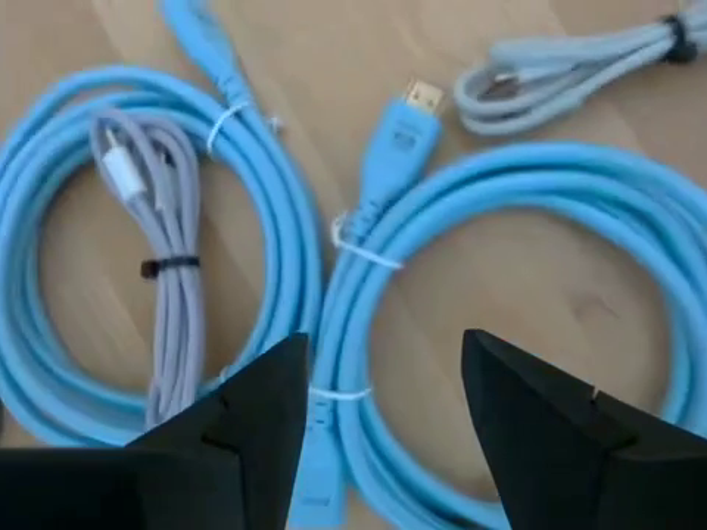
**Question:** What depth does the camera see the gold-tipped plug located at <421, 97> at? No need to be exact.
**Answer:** 7 inches

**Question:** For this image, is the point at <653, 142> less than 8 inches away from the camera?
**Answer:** yes

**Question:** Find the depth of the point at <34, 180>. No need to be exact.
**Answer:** 7 inches

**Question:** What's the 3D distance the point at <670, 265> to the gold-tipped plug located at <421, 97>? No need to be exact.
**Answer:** 4 inches

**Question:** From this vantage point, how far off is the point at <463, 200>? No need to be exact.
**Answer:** 6 inches

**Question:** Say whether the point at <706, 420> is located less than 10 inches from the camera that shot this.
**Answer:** yes

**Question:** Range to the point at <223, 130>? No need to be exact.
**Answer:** 6 inches

